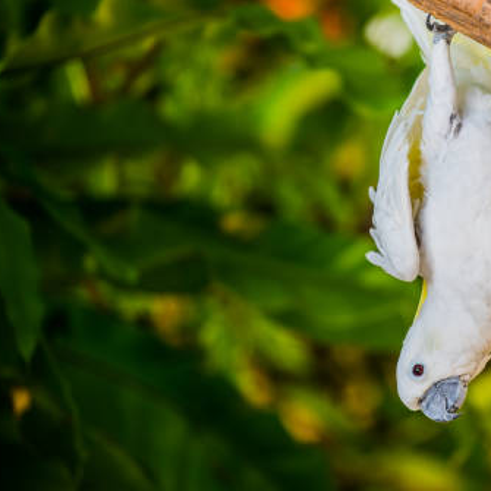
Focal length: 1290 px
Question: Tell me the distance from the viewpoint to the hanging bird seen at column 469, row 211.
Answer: 1076mm

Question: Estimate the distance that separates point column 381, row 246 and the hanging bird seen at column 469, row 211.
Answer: 91mm

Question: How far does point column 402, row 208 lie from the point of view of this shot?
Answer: 1080mm

